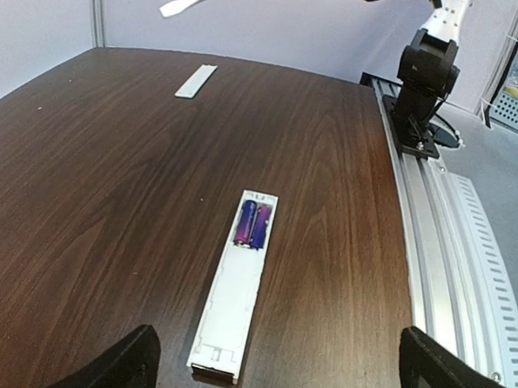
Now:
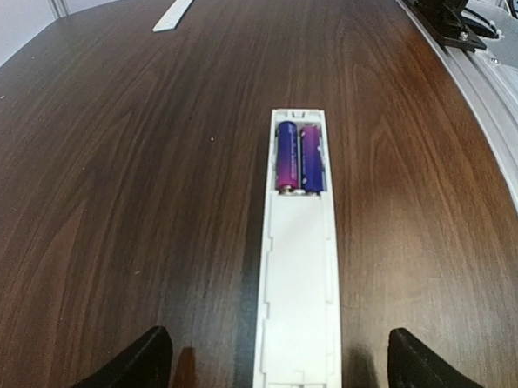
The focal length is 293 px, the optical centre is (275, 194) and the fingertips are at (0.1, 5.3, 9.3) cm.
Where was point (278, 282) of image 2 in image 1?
[220, 291]
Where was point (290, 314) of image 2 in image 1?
[223, 310]
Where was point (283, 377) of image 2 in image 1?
[211, 342]
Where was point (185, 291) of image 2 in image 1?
[163, 291]
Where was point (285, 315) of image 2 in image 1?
[220, 309]
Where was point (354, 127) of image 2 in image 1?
[300, 210]
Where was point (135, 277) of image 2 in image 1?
[133, 276]
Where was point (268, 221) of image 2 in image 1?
[223, 258]
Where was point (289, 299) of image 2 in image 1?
[225, 302]
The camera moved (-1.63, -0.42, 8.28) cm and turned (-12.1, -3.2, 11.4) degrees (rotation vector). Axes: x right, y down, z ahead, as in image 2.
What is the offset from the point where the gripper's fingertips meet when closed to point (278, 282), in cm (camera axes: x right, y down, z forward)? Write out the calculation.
In image 1: (220, 291)
Lens distortion: too large to triangulate
Depth by eye ≈ 10.2 cm
Right of the camera = (x - centre x) * depth / focal length = (278 - 275) * 10.2 / 293 = 0.1 cm
Down from the camera = (y - centre y) * depth / focal length = (282 - 194) * 10.2 / 293 = 3.1 cm
Offset = (right, down, depth) - fingertips = (0.1, 3.1, 10.2) - (0.1, 5.3, 9.3) = (0.0, -2.2, 0.9) cm
Is that point where the fingertips would close? no
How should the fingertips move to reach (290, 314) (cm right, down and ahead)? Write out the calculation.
In image 1: (223, 310)
Lens distortion: small
Without the rotation = (223, 310) rotated by (12.1, 3.2, -11.4) degrees = (259, 249)
Shift in y = 249 - 314 = -65 px
Pixels from centre = 249 - 194 = 55 px
Depth = (focal length * move down - pixels from centre * move ahead) / shift = (293 * (-0.42) - 55 * 8.28) / (-65) = (-123.06 - 455.4) / (-65) = -578.46 / (-65) = 8.9 cm
Right of the camera ≈ 0.5 cm
Down from the camera ≈ 3.8 cm
Offset = (right, down, depth) - fingertips = (0.5, 3.8, 8.9) - (0.1, 5.3, 9.3) = (0.4, -1.5, -0.4) cm
Is that point where the fingertips would close? maybe
